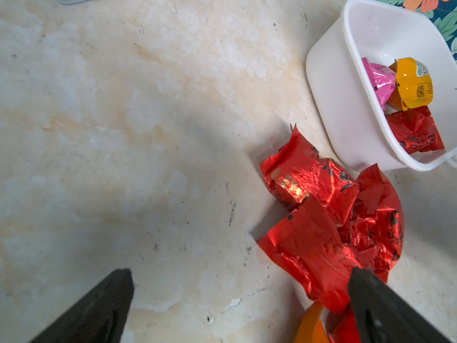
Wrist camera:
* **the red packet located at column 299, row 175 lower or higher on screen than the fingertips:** higher
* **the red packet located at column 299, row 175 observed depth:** 6.9 inches
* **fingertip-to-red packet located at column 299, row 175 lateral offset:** 1.5 inches to the right
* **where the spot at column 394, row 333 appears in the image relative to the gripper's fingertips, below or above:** below
